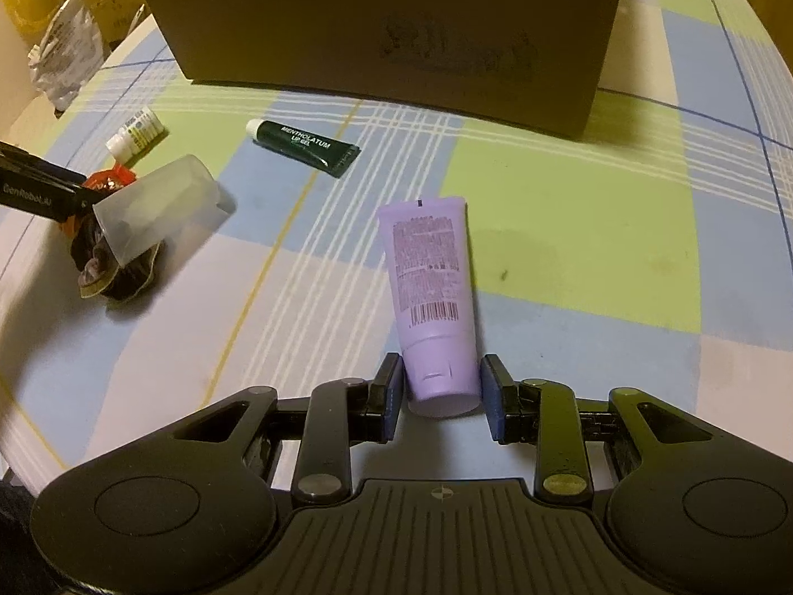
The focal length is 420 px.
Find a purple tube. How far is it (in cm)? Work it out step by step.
Position in the image: (435, 280)
Edges: (394, 312), (474, 304)
Size in pixels = sqrt((474 - 394)^2 + (312 - 304)^2) = 80 px
True size ≈ 3.0 cm
Distance from the camera = focal length * true size / size in pixels = 420 * 3.0 / 80 = 15.8 cm
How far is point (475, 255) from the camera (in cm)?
20.4
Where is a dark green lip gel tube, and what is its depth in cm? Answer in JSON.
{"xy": [303, 147], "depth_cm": 23.5}
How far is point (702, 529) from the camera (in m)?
0.040
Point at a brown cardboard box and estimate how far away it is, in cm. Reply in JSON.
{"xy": [386, 39], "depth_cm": 21.7}
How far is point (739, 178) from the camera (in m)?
0.221
